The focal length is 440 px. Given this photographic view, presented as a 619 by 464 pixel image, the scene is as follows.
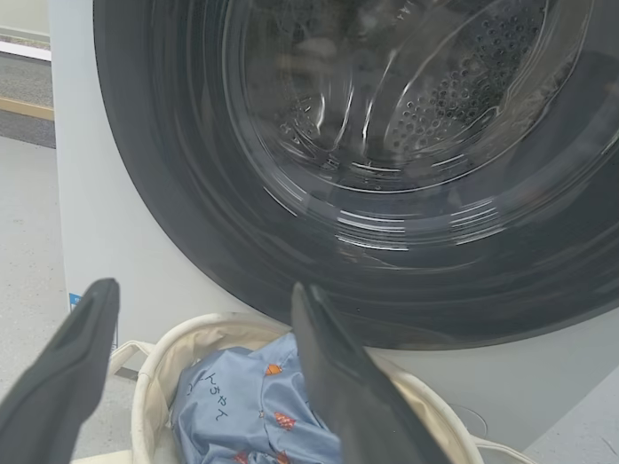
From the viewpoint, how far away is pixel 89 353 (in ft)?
0.262

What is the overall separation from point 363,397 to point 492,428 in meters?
0.575

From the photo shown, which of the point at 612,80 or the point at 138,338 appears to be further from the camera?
the point at 138,338

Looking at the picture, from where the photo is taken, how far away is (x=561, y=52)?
35.0 centimetres

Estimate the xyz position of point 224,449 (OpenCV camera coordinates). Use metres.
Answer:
(-0.077, 0.200, 0.390)

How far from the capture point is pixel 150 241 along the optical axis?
44.9 cm

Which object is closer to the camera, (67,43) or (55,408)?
(55,408)

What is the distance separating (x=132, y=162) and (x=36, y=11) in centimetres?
109.7

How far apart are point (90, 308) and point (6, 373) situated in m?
0.617

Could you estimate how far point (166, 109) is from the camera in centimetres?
34.9

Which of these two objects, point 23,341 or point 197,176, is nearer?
point 197,176

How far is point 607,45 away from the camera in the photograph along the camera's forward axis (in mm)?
336

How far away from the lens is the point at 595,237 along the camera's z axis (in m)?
0.377

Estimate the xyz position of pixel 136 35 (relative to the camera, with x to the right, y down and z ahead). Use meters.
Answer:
(-0.129, -0.149, 0.316)

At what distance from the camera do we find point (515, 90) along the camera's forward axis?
372mm

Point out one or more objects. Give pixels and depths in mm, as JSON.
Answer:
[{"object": "washing machine door", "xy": [167, 159], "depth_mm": 366}]

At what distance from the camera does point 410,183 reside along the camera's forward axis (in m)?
0.420

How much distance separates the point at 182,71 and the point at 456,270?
0.283 meters
